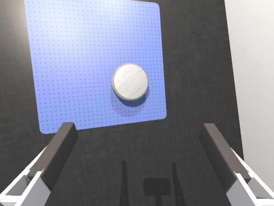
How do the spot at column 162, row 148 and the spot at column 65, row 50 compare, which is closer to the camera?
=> the spot at column 65, row 50
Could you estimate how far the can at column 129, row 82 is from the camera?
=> about 12 inches
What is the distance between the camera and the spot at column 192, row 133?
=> about 15 inches
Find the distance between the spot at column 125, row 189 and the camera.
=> about 14 inches
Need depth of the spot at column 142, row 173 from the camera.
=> about 14 inches
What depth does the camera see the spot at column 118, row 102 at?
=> about 13 inches
